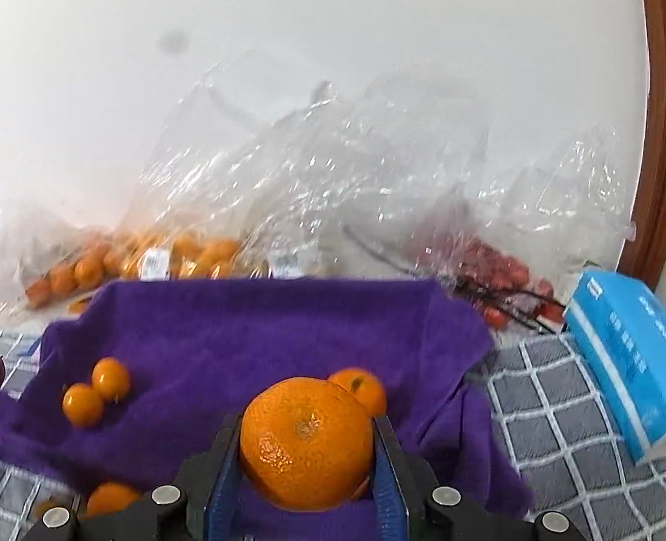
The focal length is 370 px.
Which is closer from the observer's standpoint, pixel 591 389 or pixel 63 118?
pixel 591 389

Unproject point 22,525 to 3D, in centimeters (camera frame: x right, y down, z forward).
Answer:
(-21.3, 16.5, 14.2)

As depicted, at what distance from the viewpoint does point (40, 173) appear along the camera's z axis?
0.44 m

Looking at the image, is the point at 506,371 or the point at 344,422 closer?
the point at 344,422

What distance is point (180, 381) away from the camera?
268 mm

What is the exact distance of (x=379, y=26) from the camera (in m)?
0.35

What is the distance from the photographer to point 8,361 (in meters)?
0.29

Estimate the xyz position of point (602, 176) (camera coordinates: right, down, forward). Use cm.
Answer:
(28.8, -11.4, 31.8)

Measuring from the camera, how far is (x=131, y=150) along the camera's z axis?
0.43 m

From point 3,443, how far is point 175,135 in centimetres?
33.2

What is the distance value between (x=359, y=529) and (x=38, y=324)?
1.398 feet

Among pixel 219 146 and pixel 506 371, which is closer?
pixel 506 371

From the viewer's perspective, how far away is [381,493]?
85 millimetres

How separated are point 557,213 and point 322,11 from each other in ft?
1.11

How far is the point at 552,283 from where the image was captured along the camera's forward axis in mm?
352

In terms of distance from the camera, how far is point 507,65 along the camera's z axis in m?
0.36

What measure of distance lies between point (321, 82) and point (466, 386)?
0.35 meters
